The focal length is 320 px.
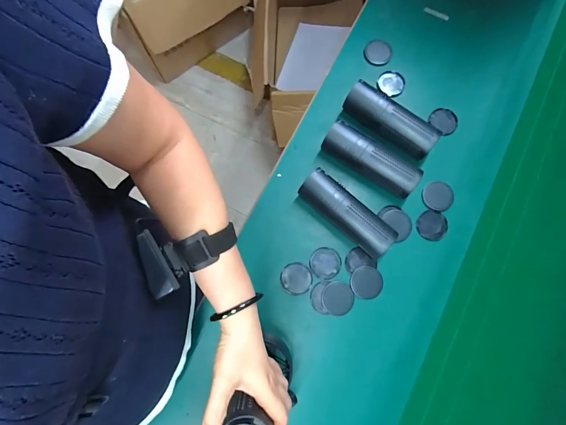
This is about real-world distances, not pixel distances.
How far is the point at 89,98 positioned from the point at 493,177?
0.603 meters

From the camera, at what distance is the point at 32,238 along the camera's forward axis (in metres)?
0.146

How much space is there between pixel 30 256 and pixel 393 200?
500 mm

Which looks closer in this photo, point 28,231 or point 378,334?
point 28,231

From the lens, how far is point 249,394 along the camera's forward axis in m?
0.326

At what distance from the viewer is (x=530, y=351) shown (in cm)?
58.4

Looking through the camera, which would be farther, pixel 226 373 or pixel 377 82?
pixel 377 82

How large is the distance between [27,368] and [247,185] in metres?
1.220

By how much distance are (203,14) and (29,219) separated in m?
1.176

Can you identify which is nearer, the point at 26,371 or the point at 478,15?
the point at 26,371

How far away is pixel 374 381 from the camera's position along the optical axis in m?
0.496

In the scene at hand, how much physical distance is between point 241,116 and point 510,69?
0.988m

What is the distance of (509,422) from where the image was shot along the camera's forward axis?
554 millimetres

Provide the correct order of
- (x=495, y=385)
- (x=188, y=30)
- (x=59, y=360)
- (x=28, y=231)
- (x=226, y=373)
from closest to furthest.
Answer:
(x=28, y=231) < (x=59, y=360) < (x=226, y=373) < (x=495, y=385) < (x=188, y=30)

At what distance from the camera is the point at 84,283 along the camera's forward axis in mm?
177

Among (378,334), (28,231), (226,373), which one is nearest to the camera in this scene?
(28,231)

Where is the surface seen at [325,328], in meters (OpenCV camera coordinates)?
(0.067, 0.183, 0.508)

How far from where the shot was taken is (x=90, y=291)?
18.1 cm

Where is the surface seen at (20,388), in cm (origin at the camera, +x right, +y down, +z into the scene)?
(-12.7, 8.5, 15.5)

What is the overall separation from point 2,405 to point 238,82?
1.415 metres

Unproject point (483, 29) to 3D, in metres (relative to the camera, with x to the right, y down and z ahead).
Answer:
(0.384, -0.352, 0.622)

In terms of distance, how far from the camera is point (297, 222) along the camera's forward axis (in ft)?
1.768

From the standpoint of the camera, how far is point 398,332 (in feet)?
1.625
